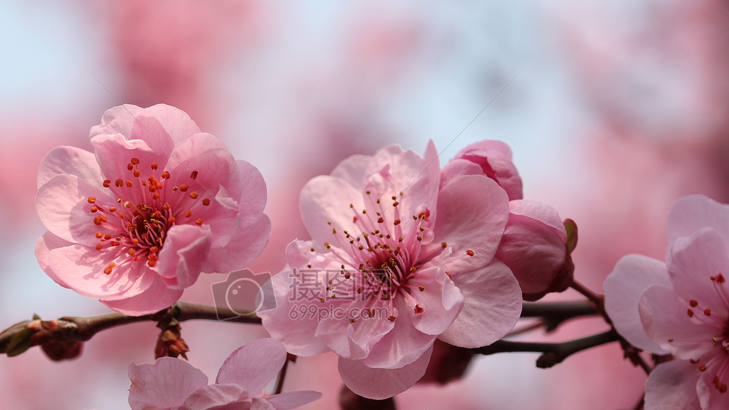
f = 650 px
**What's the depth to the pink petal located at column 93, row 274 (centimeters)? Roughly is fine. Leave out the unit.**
7

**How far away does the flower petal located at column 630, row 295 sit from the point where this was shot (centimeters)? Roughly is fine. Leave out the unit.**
8

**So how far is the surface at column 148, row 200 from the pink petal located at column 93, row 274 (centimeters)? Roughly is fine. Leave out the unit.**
1

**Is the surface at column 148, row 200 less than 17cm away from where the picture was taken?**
yes

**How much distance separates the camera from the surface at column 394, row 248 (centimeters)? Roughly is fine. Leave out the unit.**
8

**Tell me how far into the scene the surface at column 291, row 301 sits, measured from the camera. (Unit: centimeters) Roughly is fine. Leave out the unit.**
7

